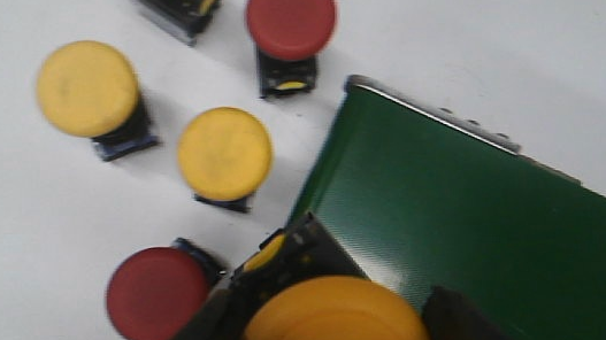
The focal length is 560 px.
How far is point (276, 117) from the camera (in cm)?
30.3
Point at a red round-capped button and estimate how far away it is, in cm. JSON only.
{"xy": [292, 12], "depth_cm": 23.2}
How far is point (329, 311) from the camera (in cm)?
10.7
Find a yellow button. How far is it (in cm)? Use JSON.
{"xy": [87, 90], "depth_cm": 22.0}
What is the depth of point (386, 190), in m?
0.237
